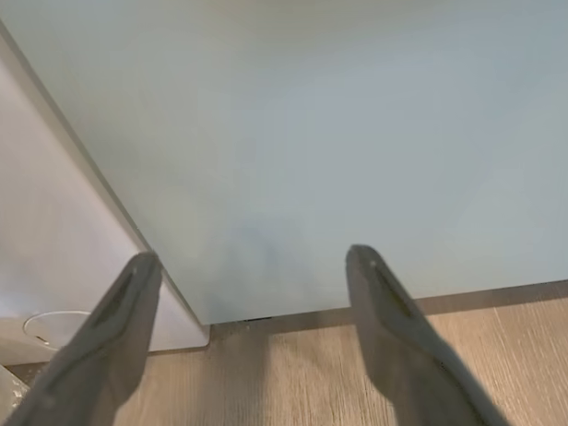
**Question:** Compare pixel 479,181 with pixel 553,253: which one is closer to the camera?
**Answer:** Pixel 479,181.

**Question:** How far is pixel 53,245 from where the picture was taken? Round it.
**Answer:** 31 centimetres.

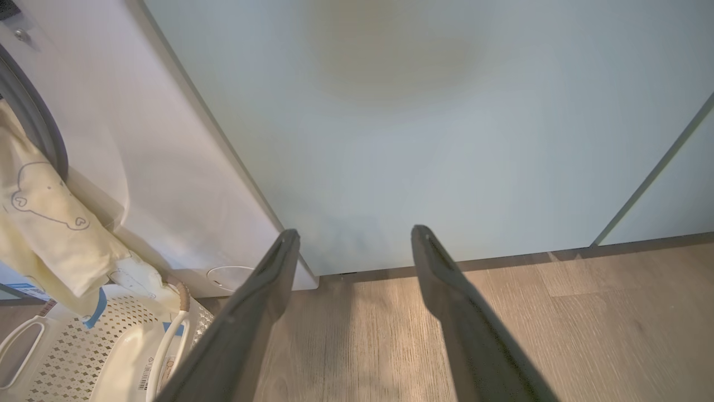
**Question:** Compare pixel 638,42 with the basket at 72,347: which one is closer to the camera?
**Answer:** Pixel 638,42.

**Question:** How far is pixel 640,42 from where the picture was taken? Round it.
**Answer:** 18 centimetres.

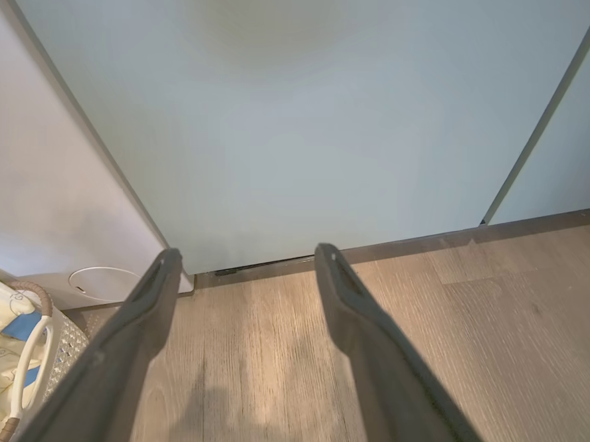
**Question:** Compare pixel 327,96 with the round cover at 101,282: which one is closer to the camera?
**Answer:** Pixel 327,96.

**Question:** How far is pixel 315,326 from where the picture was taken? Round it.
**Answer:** 50 centimetres.

